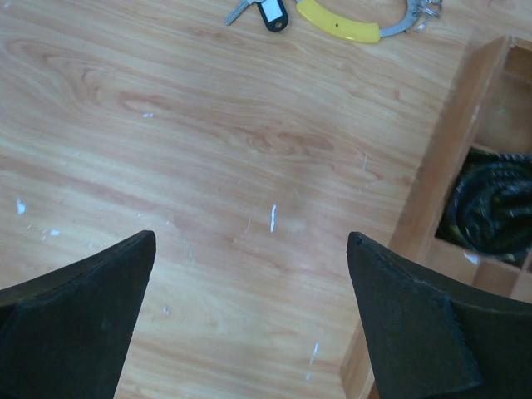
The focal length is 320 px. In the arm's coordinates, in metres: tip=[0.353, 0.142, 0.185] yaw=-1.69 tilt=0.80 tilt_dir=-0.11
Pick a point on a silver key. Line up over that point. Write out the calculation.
Silver key: pixel (229, 18)
Where the gripper would land: (258, 205)
Gap right in the picture ≈ -0.026 m
Gap up in the picture ≈ 0.174 m
Picture right, in the arm's axes = (cos(yaw), sin(yaw)) = (cos(-1.69), sin(-1.69)) = (-0.119, -0.993)
Picture up, in the arm's axes = (-sin(yaw), cos(yaw)) = (0.993, -0.119)
Move = gap right × picture right + gap up × picture up = -0.026 × (-0.119, -0.993) + 0.174 × (0.993, -0.119) = (0.176, 0.005) m
New position = tip + move = (0.353, 0.142) + (0.176, 0.005) = (0.529, 0.147) m
Distance to move = √(0.176² + 0.005²) = 0.176 m
Lined up before the move (within 0.02 m)? 0.176 ≥ 0.02, so no
